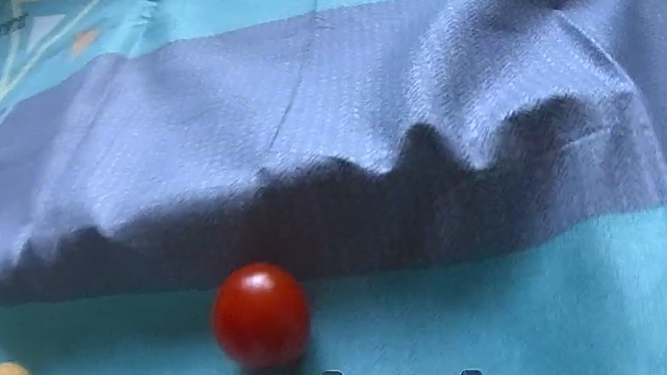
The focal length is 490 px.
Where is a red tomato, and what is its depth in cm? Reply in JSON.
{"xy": [257, 309], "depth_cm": 13.5}
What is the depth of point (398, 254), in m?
0.150
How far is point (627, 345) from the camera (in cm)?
11.0
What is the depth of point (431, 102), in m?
0.144
